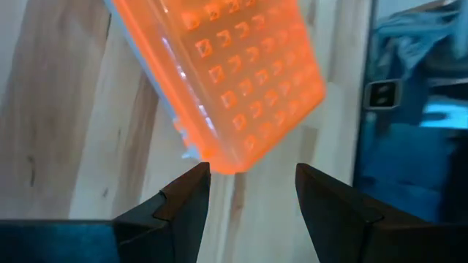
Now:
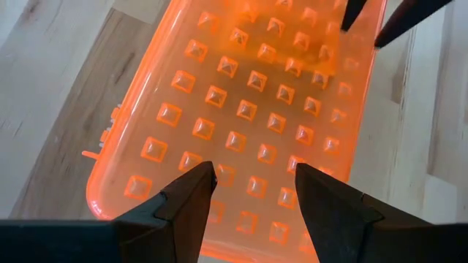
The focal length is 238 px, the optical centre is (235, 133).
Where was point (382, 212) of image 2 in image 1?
on the gripper
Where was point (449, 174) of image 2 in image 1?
[326, 84]
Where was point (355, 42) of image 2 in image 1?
out of view
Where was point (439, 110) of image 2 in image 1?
[321, 39]
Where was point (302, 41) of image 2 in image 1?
out of view
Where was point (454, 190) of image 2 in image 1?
[329, 94]
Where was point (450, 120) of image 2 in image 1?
[327, 47]
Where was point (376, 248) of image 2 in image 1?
on the gripper
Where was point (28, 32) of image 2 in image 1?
out of view
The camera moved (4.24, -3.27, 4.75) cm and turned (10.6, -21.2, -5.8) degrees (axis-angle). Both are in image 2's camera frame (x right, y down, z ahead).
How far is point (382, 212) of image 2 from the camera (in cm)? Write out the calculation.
Same point in image 1: it moves with the camera, so can't triangulate
Depth ≈ 6.3 cm
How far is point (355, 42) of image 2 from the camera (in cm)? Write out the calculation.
Same point in image 1: out of view, so can't triangulate
Depth ≈ 15.5 cm
